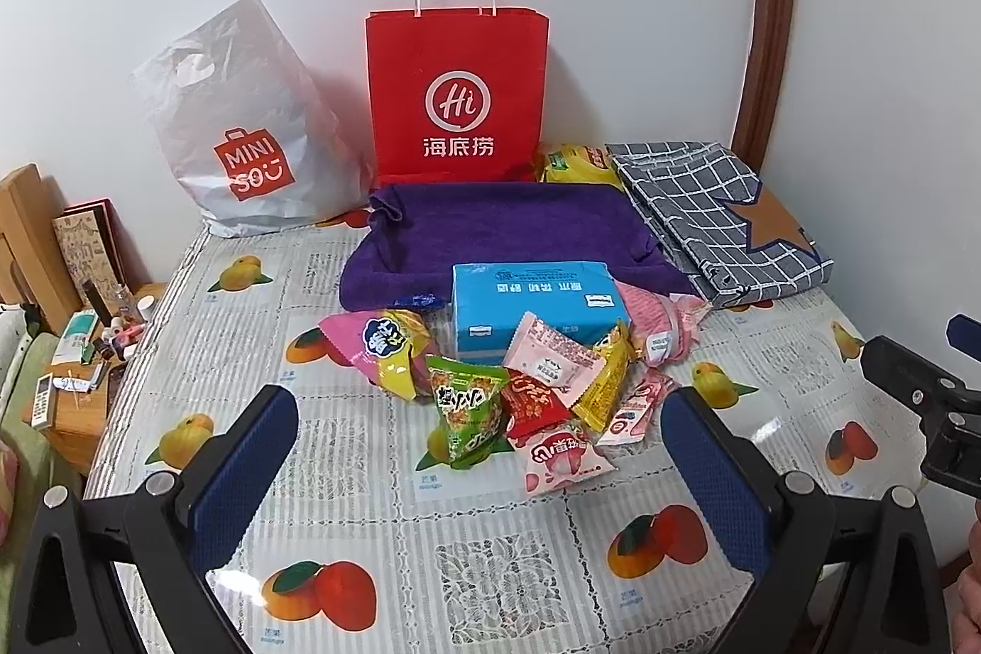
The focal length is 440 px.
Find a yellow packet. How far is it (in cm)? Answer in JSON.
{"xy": [576, 163], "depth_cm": 64.6}
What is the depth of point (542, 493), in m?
0.277
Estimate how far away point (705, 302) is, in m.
0.428
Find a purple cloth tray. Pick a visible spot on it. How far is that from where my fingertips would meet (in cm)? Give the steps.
Where the fingertips would meet: at (478, 379), depth ≈ 13.1 cm
Purple cloth tray: at (509, 227), depth ≈ 57.5 cm
Forward = object depth - fingertip depth = 57.5 - 13.1 = 44.4 cm
Right of the fingertips ≈ 3.9 cm
Down from the fingertips ≈ -8.5 cm
Total distance = sqrt(forward^2 + right^2 + down^2) = sqrt(44.4^2 + 3.9^2 + (-8.5)^2) = 45.4 cm
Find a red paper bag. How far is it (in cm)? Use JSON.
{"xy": [459, 92], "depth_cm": 52.8}
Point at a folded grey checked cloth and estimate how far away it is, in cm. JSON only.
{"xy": [722, 213], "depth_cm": 58.5}
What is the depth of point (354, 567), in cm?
23.7
